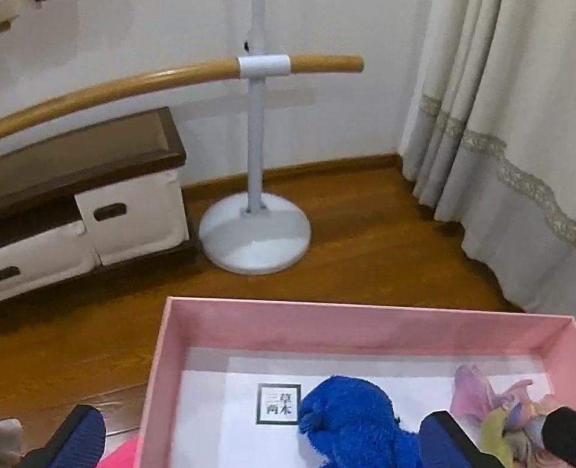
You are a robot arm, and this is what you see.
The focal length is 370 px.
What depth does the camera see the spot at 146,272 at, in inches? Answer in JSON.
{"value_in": 49.6}
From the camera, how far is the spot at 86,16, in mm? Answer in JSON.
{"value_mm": 872}
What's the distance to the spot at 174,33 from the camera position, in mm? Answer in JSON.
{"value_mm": 1051}
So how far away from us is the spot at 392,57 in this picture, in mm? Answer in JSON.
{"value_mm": 1419}
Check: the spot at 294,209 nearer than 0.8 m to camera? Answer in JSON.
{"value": false}
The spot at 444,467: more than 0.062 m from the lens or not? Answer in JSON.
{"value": true}
